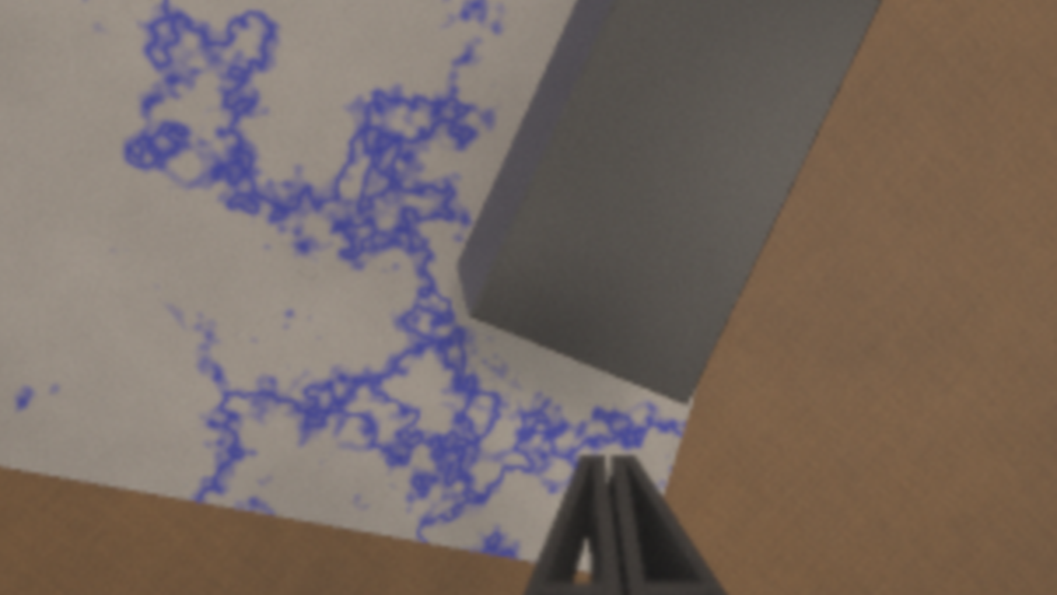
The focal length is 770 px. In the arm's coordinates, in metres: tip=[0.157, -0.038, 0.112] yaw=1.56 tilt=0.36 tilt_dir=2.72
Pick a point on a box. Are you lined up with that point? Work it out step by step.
Box: pixel (663, 141)
Spot straight below the gripper: (520, 320)
Error right in the picture ~ 0.020 m
Error up in the picture ~ 0.048 m
Picture right, in the arm's axes = (cos(yaw), sin(yaw)) = (cos(1.56), sin(1.56)) = (0.011, 1.000)
Picture up, in the arm's axes = (-sin(yaw), cos(yaw)) = (-1.000, 0.011)
Move = error right * picture right + error up * picture up = 0.020 * (0.011, 1.000) + 0.048 * (-1.000, 0.011) = (-0.048, 0.021) m
Target = tip + move = (0.157, -0.038) + (-0.048, 0.021) = (0.109, -0.017) m
Distance to move = sqrt((-0.048)**2 + 0.021**2) = 0.052 m
Lined up (within 0.02 m)? 0.052 >= 0.02, so no
